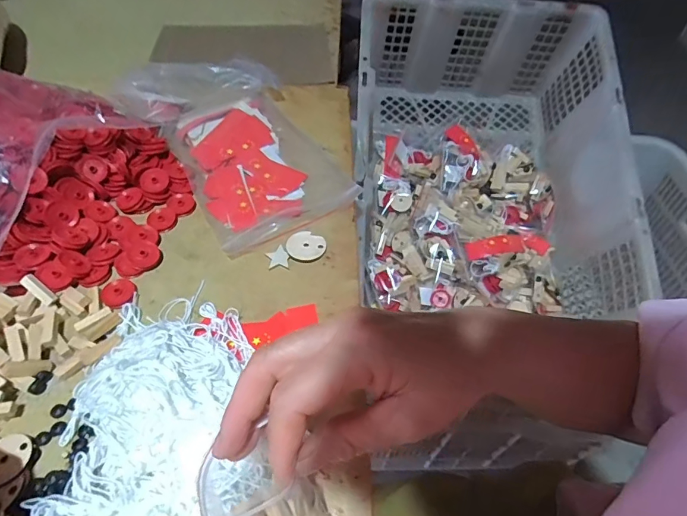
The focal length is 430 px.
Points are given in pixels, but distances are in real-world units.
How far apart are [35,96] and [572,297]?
70.3 cm

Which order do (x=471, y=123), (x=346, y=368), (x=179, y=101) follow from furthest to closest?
1. (x=471, y=123)
2. (x=179, y=101)
3. (x=346, y=368)

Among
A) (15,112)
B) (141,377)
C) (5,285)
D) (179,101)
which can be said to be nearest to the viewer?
(141,377)

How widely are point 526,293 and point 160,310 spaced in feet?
1.670

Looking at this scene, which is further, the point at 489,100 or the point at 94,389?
the point at 489,100

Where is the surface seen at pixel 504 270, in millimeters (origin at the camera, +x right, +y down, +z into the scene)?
(235, 18, 630)

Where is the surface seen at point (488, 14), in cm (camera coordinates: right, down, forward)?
(19.5, -32.7, 58.1)

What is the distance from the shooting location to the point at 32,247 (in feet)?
1.288

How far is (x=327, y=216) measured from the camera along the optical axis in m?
0.454

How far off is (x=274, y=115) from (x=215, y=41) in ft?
1.016

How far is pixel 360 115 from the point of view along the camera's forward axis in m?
0.550

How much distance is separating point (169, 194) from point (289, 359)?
32.2cm

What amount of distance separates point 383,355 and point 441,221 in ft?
1.565

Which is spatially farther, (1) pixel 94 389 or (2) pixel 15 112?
(2) pixel 15 112

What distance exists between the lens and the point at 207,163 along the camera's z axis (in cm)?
49.1

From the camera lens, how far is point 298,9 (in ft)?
2.467

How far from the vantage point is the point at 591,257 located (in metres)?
0.591

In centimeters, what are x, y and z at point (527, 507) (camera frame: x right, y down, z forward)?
(17.1, 23.2, 40.3)

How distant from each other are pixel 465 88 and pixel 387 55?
0.483 ft

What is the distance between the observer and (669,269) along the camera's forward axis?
71.7 cm

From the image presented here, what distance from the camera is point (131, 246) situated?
16.31 inches

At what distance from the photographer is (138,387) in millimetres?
296

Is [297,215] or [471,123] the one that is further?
[471,123]
